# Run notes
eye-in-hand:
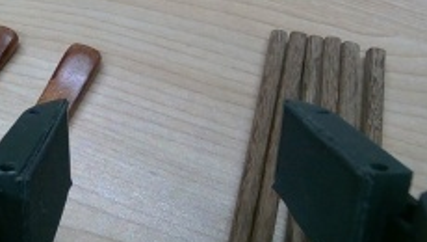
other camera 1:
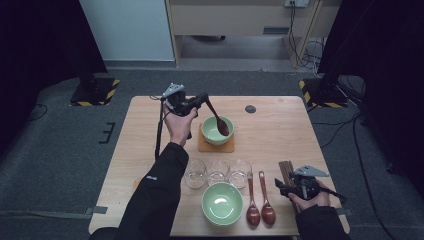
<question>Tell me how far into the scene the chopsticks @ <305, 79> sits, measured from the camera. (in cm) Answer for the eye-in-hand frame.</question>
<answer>approx. 17.0 cm</answer>
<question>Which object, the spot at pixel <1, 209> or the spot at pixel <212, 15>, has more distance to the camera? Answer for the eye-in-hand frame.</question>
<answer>the spot at pixel <212, 15></answer>
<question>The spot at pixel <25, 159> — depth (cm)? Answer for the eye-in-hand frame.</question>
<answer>approx. 6.7 cm</answer>
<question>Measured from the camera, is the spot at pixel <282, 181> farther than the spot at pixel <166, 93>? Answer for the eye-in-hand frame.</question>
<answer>no</answer>
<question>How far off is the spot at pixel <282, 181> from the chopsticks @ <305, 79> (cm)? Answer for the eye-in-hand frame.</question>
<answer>approx. 8.0 cm</answer>
